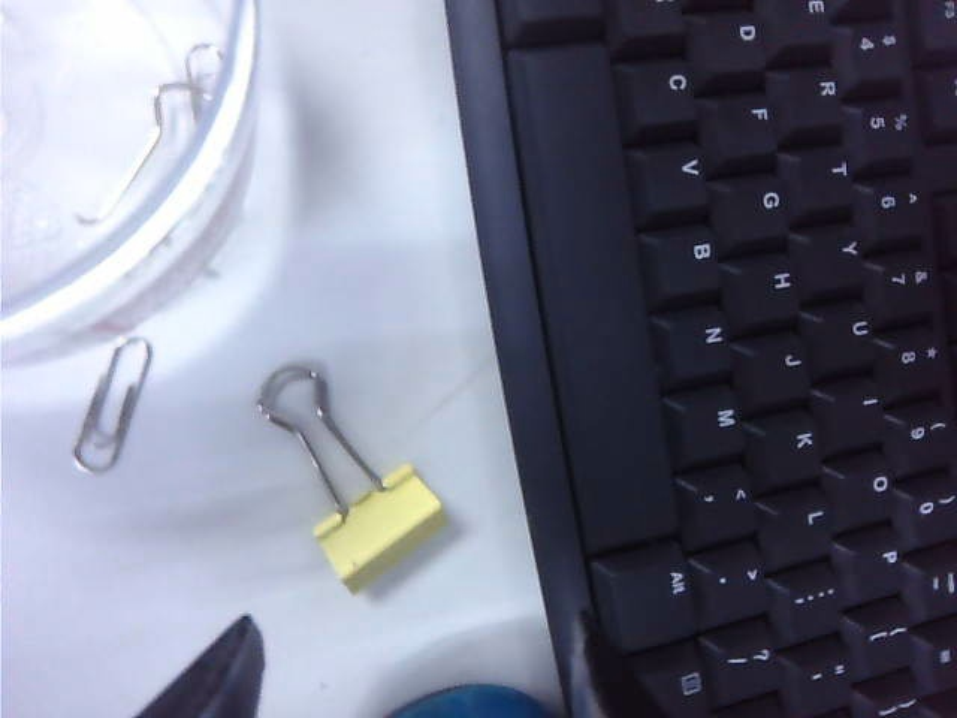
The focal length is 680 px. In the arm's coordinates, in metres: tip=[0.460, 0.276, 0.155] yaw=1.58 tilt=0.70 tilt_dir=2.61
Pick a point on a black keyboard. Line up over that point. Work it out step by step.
Black keyboard: pixel (715, 180)
Spot straight below the gripper: (350, 539)
Gap right in the picture ≈ 0.079 m
Gap up in the picture ≈ 0.081 m
Picture right, in the arm's axes = (cos(yaw), sin(yaw)) = (cos(1.58), sin(1.58)) = (-0.009, 1.000)
Picture up, in the arm's axes = (-sin(yaw), cos(yaw)) = (-1.000, -0.009)
Move = gap right * picture right + gap up * picture up = 0.079 * (-0.009, 1.000) + 0.081 * (-1.000, -0.009) = (-0.082, 0.078) m
Target = tip + move = (0.460, 0.276) + (-0.082, 0.078) = (0.378, 0.354) m
Distance to move = sqrt((-0.082)^2 + 0.078^2) = 0.113 m
Lined up already (within 0.02 m)? 0.113 >= 0.02, so no
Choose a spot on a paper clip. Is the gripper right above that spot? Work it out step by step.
Paper clip: pixel (94, 440)
Spot straight below the gripper: (350, 539)
Gap right in the picture ≈ -0.050 m
Gap up in the picture ≈ 0.020 m
Picture right, in the arm's axes = (cos(yaw), sin(yaw)) = (cos(1.58), sin(1.58)) = (-0.009, 1.000)
Picture up, in the arm's axes = (-sin(yaw), cos(yaw)) = (-1.000, -0.009)
Move = gap right * picture right + gap up * picture up = -0.050 * (-0.009, 1.000) + 0.020 * (-1.000, -0.009) = (-0.020, -0.050) m
Target = tip + move = (0.460, 0.276) + (-0.020, -0.050) = (0.440, 0.226) m
Distance to move = sqrt((-0.020)^2 + (-0.050)^2) = 0.054 m
Lined up (within 0.02 m)? 0.054 >= 0.02, so no
